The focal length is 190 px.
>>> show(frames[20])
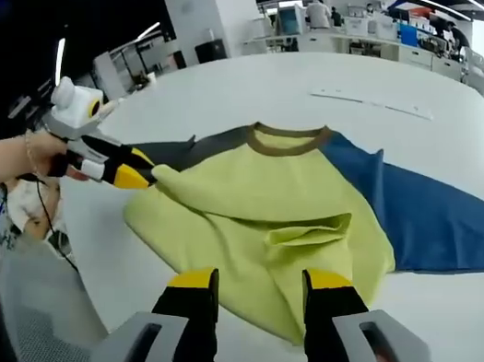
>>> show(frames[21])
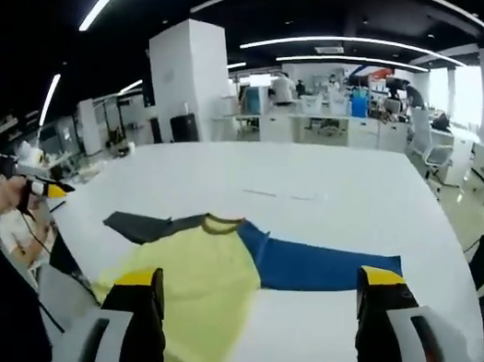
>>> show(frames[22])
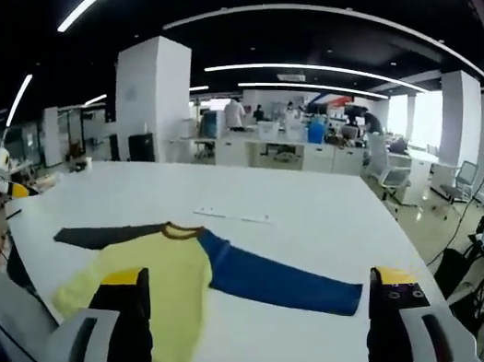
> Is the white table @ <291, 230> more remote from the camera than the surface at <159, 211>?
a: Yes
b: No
b
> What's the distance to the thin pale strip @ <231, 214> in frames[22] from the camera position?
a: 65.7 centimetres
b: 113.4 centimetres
a
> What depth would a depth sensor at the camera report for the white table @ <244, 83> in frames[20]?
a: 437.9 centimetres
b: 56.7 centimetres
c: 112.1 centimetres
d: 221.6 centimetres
b
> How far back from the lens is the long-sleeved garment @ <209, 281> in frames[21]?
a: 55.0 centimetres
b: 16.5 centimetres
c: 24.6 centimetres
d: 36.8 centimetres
d
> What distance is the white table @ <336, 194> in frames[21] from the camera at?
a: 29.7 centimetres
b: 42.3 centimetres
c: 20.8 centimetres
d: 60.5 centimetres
d
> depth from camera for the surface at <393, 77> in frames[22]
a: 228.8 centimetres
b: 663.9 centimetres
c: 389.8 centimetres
c
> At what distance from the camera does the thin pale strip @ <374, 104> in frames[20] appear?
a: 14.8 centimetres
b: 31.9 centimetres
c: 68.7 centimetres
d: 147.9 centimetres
b
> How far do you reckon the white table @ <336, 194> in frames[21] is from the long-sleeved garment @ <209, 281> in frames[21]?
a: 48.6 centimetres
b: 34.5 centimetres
a
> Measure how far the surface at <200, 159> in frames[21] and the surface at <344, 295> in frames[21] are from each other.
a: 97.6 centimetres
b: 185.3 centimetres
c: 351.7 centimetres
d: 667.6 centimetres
a
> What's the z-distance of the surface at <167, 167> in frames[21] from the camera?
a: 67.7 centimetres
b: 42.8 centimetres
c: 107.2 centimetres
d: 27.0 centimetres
c
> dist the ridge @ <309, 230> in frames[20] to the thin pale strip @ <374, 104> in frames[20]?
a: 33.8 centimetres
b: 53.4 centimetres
a
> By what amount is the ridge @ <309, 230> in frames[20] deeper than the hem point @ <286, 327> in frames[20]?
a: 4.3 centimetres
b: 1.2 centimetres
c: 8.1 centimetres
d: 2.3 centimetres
a
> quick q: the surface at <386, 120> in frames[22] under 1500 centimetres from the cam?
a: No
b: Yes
b
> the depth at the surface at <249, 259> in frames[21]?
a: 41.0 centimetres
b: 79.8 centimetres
a
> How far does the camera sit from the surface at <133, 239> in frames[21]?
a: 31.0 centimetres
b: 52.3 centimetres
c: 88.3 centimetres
b
